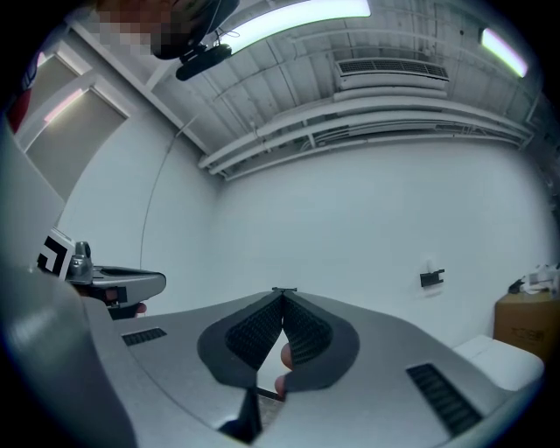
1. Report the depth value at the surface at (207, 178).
Roughly 1.71 metres.
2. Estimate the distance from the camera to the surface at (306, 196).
1.27 metres from the camera.
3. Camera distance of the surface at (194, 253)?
Its depth is about 1.45 metres.
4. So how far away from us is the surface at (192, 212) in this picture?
It's 1.48 metres away.
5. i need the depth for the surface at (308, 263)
About 1.02 metres from the camera.
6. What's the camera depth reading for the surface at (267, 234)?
I'd say 1.28 metres.
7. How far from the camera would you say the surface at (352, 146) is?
Depth: 1.28 metres.
